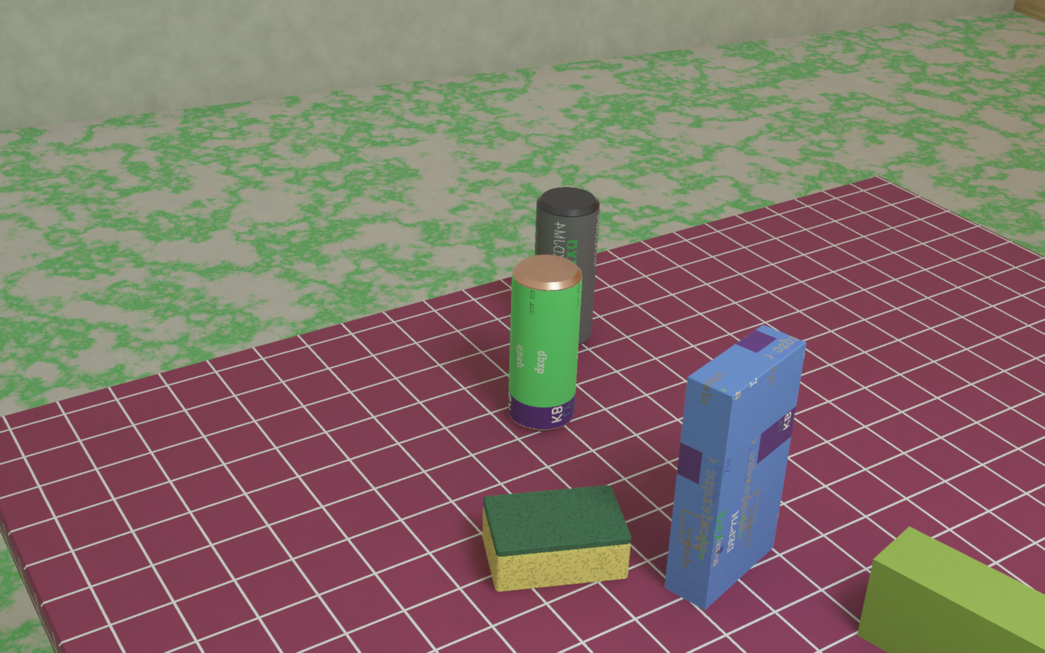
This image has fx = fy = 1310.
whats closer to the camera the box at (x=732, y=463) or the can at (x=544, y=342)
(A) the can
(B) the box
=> B
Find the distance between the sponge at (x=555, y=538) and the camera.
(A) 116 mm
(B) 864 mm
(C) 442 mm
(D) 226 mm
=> B
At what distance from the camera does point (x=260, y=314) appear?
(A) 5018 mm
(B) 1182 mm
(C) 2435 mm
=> C
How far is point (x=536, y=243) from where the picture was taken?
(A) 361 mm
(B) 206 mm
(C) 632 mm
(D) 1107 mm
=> D
